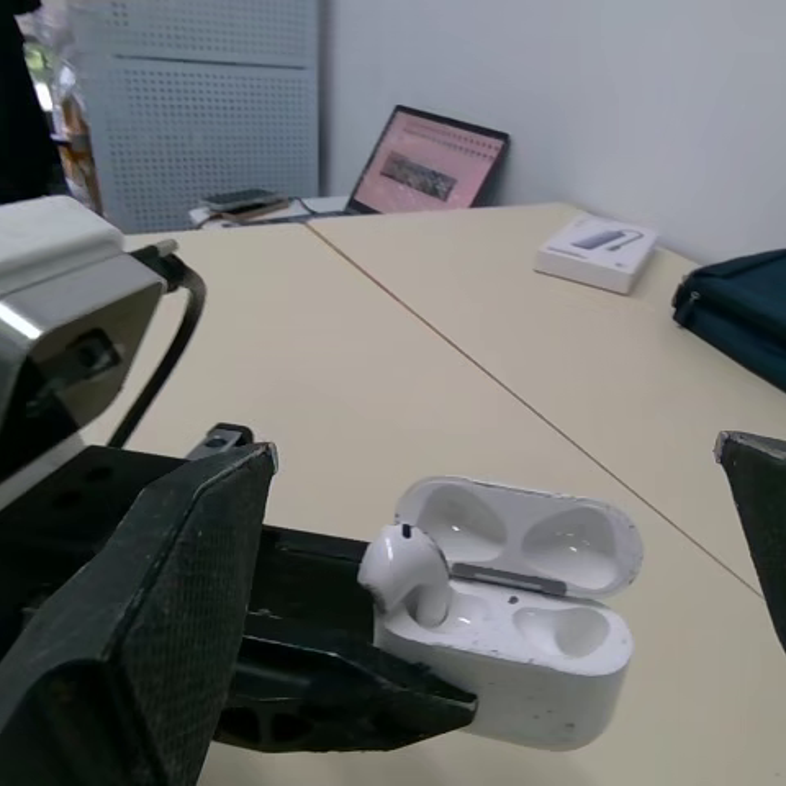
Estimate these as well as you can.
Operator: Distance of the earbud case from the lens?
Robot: Close to 121 mm.
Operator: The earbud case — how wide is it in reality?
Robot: Just about 51 mm.
